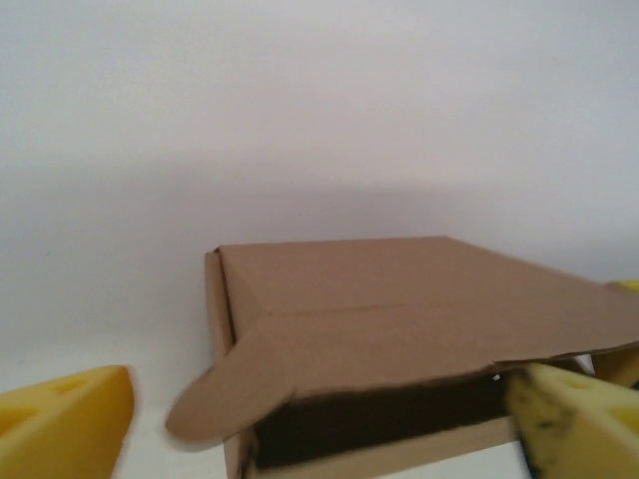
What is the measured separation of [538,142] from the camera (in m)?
0.33

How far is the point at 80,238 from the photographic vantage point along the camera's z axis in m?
0.20

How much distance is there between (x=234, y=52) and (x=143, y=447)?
0.24 meters

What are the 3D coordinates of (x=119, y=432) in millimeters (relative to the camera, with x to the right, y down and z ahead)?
(-46, 45, 90)

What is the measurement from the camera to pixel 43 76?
219 mm

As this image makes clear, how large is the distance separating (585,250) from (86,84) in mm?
373

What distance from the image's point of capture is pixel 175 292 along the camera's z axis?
0.680ft

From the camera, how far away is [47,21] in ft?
0.75

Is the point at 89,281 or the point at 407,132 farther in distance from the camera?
the point at 407,132

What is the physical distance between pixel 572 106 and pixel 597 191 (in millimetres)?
86

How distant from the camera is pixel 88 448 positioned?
78 mm

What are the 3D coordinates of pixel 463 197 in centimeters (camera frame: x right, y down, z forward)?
(10.9, -3.1, 28.8)

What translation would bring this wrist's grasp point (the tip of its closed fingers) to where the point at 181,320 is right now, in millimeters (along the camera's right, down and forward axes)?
(-72, 8, 111)

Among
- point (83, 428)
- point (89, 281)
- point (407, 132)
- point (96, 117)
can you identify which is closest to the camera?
point (83, 428)

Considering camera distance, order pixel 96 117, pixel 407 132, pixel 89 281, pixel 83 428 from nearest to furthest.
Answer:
pixel 83 428, pixel 89 281, pixel 96 117, pixel 407 132

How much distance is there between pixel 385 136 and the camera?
0.28 m

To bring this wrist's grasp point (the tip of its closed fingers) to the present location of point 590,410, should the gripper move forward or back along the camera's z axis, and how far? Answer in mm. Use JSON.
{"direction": "back", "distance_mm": 26}

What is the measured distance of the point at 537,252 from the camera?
11.56 inches

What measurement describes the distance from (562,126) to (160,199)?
34.3 cm

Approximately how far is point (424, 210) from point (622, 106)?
10.95 inches

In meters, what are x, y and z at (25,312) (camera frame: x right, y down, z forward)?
(-0.138, 0.035, 0.184)

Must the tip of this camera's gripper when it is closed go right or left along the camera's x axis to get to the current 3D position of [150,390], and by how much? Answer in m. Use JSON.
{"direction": "left", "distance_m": 0.083}

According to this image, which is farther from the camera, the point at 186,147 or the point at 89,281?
the point at 186,147

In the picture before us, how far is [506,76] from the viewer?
34.5 cm

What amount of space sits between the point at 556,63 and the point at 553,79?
22mm

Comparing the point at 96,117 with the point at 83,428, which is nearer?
the point at 83,428

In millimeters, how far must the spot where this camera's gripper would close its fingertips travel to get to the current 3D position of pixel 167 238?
151
